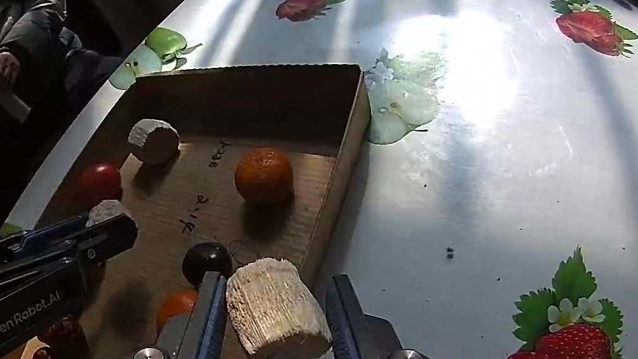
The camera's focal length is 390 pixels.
Prompt: Would the orange near 262,169 make it through a 20 millimeters-wide passage?
Response: no

Prompt: Find the depth of the red tomato near 100,181.
Response: 270 millimeters

Prompt: Can you tell how far the orange near 262,169 is from the camera?
Response: 208 millimeters

